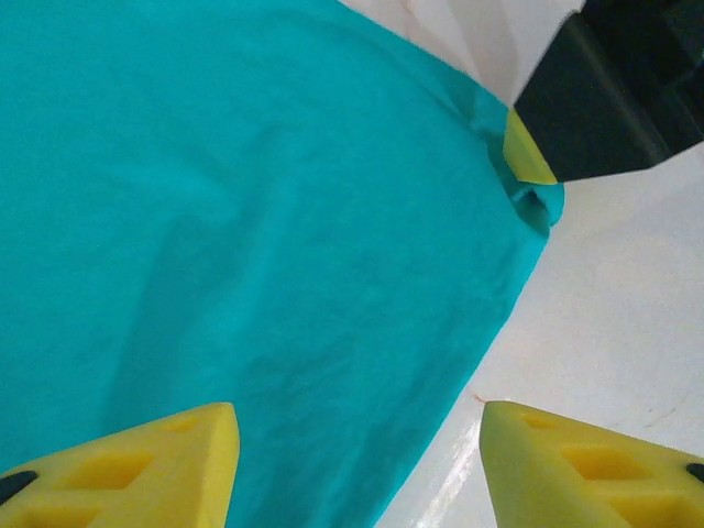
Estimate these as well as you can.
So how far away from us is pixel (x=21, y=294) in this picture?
about 154 mm
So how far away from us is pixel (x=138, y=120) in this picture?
about 189 mm
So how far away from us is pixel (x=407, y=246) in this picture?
about 201 mm
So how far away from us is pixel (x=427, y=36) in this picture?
about 258 mm
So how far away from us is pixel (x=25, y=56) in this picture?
about 187 mm
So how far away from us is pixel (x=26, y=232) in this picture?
about 162 mm
